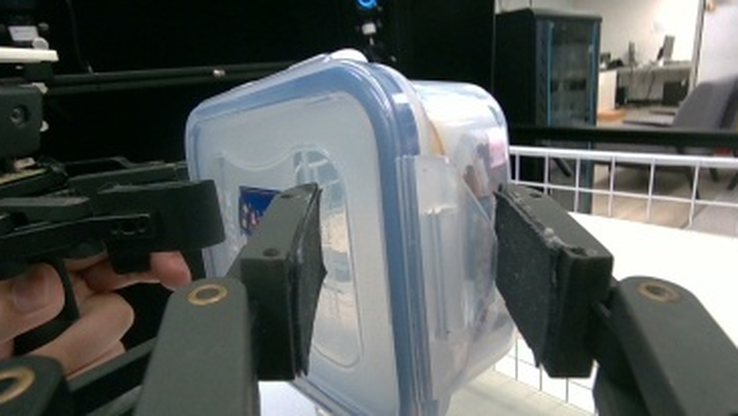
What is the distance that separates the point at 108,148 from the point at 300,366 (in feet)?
3.771

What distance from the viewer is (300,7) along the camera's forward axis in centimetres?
132.3

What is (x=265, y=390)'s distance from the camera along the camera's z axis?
481mm

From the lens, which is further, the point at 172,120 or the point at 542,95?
the point at 542,95

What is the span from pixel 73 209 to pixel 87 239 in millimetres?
11

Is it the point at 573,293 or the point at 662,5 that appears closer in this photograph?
the point at 573,293

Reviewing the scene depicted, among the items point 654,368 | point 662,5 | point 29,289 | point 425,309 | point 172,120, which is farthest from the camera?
point 662,5

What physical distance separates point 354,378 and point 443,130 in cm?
6.9

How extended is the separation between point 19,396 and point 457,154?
8.4 cm

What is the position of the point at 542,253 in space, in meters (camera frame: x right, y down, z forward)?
(0.032, 0.008, 0.080)

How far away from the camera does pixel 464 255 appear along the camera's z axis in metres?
0.099

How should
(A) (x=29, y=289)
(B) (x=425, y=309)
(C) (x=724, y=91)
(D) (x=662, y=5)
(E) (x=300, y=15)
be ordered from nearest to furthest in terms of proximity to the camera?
(B) (x=425, y=309), (A) (x=29, y=289), (E) (x=300, y=15), (C) (x=724, y=91), (D) (x=662, y=5)

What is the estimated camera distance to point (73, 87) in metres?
0.936

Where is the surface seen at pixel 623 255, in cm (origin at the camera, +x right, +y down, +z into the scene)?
(18.4, 3.4, 31.0)

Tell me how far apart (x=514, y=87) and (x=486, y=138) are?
1.427m

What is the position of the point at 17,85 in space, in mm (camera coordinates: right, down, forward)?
(-154, -54, 196)

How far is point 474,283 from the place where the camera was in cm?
10.6

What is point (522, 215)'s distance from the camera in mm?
91

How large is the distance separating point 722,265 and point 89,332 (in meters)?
0.356

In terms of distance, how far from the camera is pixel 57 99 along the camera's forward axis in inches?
37.65

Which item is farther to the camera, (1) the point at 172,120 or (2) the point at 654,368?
(1) the point at 172,120

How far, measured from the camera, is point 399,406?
3.84 inches

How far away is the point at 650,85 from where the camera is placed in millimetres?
4731
